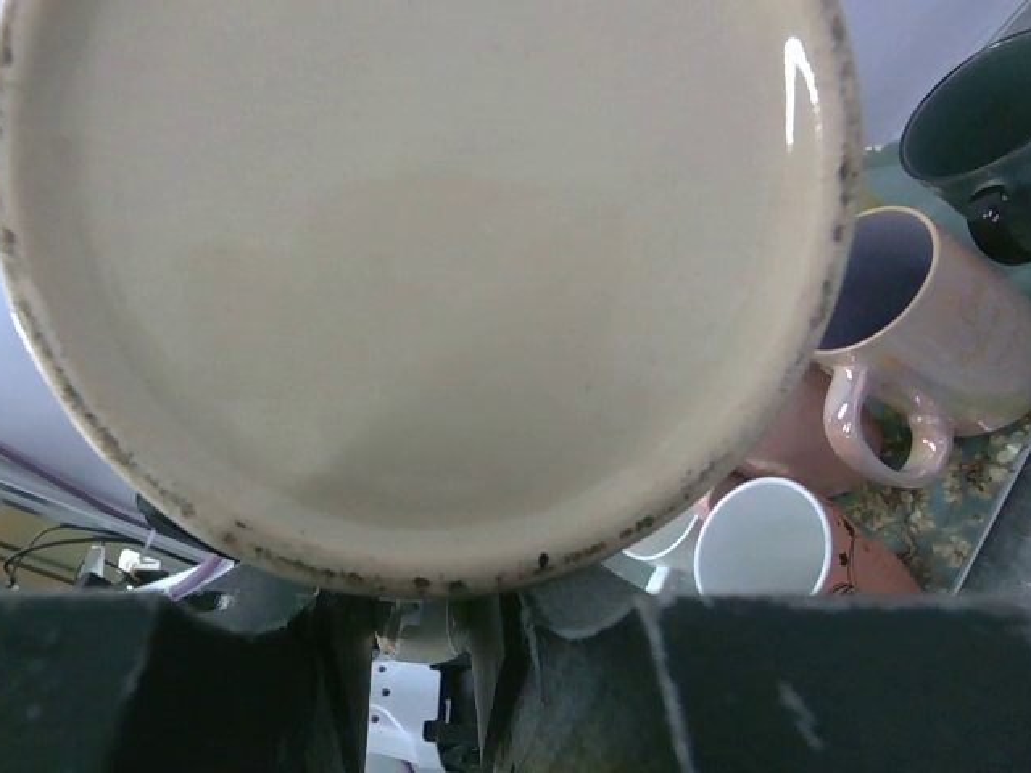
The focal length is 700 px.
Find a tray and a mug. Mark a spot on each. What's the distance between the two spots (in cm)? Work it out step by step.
Tray: pixel (933, 522), depth ≈ 38.5 cm
Mug: pixel (943, 345), depth ≈ 34.0 cm
Offset in the image plane ≈ 10.0 cm
Depth offset = 38.5 - 34.0 = 4.5 cm
Distance = √(offset in the image plane² + depth offset²) = √(10.0² + 4.5²) = 11.0 cm
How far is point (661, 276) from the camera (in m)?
0.084
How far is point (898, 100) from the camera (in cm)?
58.5
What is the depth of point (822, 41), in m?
0.079
